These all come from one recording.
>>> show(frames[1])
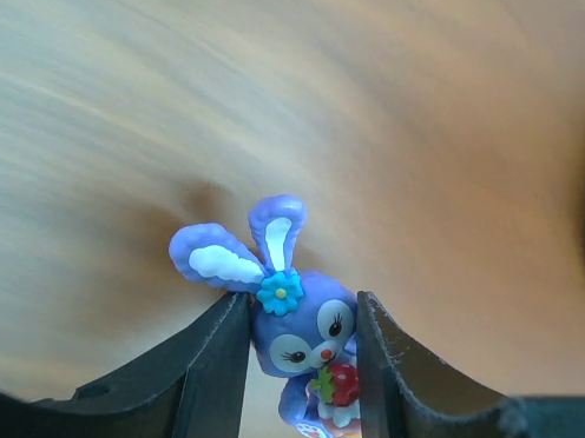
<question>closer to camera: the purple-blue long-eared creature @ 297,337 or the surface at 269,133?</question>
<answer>Closer: the purple-blue long-eared creature @ 297,337</answer>
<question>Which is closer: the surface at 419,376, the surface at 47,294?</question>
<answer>It's the surface at 419,376.</answer>
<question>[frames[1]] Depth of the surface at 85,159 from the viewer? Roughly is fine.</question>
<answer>Depth: 162 mm.</answer>
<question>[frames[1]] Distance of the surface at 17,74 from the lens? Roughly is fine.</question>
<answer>It's roughly 151 mm from the lens.</answer>
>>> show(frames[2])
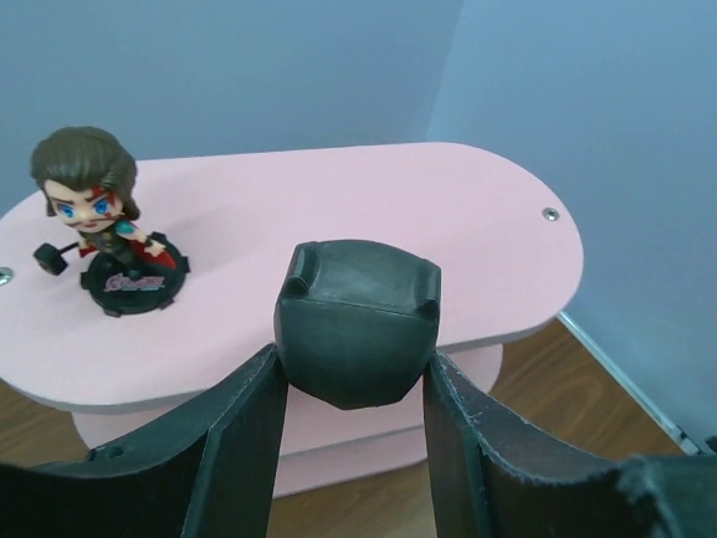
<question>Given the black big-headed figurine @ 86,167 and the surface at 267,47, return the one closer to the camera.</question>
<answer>The black big-headed figurine @ 86,167 is closer.</answer>
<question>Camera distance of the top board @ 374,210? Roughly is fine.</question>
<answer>Looks like 346 mm.</answer>
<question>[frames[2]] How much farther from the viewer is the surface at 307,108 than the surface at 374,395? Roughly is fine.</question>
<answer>Approximately 601 mm.</answer>
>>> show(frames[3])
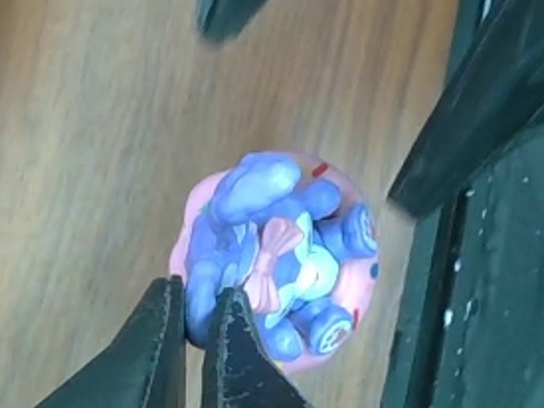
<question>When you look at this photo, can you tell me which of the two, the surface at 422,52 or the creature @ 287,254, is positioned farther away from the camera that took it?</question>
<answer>The surface at 422,52 is further away.</answer>
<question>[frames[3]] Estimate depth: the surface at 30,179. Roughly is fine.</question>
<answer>327 mm from the camera.</answer>
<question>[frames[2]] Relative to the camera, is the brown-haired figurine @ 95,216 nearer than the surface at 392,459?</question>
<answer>Yes.</answer>
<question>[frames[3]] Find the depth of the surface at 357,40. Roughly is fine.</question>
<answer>Estimated at 364 mm.</answer>
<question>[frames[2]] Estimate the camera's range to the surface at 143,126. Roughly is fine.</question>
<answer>Estimated at 597 mm.</answer>
